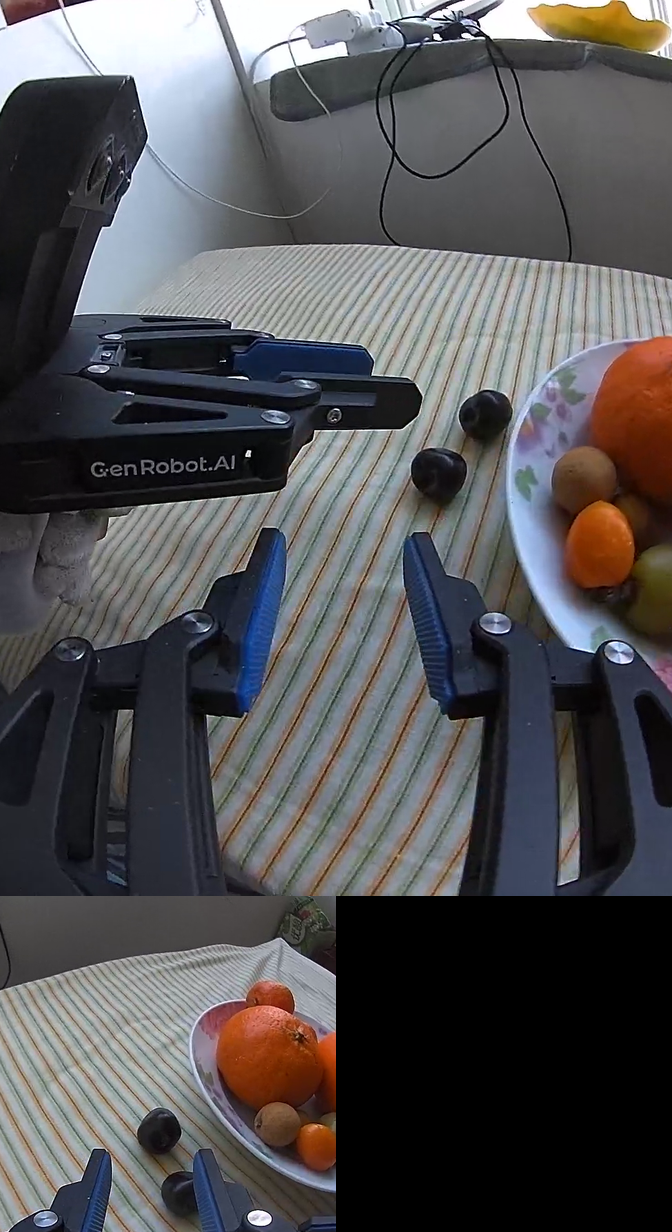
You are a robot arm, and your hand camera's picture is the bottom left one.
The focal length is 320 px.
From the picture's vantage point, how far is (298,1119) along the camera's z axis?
6.61 inches

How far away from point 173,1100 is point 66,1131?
7.3 centimetres

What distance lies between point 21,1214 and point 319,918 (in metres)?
0.940

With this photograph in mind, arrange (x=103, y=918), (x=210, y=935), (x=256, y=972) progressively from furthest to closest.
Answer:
(x=210, y=935)
(x=103, y=918)
(x=256, y=972)

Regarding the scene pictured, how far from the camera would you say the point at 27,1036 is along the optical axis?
0.712 feet

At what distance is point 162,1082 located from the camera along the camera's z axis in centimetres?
21.9

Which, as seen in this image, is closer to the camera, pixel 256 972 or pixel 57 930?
pixel 256 972

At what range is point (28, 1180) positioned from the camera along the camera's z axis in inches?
5.79

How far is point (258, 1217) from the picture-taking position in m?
0.077

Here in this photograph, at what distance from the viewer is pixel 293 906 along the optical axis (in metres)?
0.799

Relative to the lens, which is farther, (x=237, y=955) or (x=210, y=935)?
(x=210, y=935)

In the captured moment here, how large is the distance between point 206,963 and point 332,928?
2.199 ft

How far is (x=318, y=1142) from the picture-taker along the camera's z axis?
15.9 cm

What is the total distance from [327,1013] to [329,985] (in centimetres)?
7.9

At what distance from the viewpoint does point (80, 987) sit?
27.7 cm

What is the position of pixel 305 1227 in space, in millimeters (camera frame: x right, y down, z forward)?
(58, 67, 111)

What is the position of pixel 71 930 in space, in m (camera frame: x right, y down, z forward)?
(-0.155, -0.220, 0.478)

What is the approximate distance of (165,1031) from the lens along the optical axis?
0.850 feet

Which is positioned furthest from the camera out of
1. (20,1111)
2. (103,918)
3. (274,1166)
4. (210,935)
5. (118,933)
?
(210,935)

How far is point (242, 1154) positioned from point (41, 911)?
436 millimetres

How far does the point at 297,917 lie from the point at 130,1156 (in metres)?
0.874

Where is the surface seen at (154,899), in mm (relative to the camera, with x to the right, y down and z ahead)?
(-22, -303, 536)
